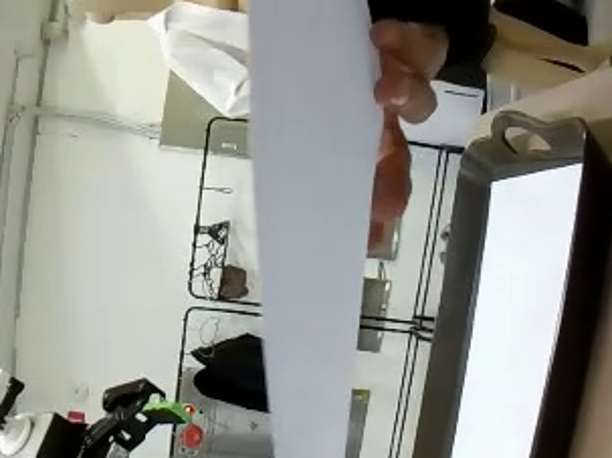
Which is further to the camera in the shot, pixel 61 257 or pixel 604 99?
pixel 61 257

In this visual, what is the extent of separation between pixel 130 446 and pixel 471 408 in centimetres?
29.6

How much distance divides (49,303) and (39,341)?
0.854 ft

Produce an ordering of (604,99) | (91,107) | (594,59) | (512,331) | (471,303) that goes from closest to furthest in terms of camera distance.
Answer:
(604,99), (512,331), (471,303), (594,59), (91,107)

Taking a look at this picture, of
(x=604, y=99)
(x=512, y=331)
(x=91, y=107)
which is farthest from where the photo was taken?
(x=91, y=107)

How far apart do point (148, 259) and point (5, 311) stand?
95.5 centimetres

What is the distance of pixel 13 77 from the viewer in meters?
4.003

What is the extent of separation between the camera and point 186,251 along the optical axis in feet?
14.320

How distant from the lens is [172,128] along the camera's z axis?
14.205 ft

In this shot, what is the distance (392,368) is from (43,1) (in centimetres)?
315.4

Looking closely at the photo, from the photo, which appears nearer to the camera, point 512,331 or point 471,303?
point 512,331

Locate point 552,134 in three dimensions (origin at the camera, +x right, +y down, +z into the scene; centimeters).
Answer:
(16.0, -6.4, 45.5)

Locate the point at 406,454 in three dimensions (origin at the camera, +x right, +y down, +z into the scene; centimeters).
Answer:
(64.2, 141.0, 439.4)

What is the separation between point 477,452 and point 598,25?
89.46 inches

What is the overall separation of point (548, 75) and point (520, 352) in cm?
172.5

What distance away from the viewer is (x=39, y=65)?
4264 millimetres

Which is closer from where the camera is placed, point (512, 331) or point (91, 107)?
point (512, 331)

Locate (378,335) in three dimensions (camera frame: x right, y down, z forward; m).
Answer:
(0.443, 0.645, 4.376)

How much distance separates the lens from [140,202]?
435.5 cm

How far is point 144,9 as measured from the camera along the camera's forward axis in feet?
6.796

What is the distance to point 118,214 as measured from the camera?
4358 mm

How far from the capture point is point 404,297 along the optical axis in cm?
435.9

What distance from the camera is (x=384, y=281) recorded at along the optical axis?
4354mm
